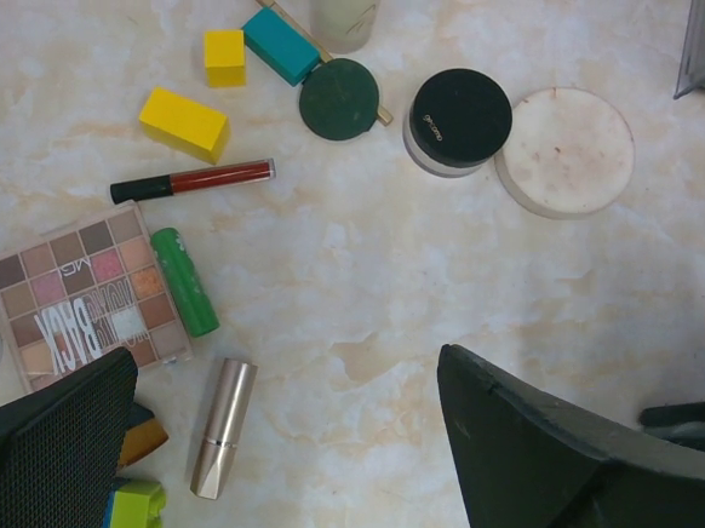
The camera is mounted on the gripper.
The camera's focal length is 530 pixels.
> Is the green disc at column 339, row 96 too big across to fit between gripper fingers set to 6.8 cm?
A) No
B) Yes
A
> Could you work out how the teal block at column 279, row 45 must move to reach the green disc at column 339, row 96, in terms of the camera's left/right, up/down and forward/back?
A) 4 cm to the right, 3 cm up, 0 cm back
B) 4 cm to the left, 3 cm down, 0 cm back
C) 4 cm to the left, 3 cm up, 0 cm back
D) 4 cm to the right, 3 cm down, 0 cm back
D
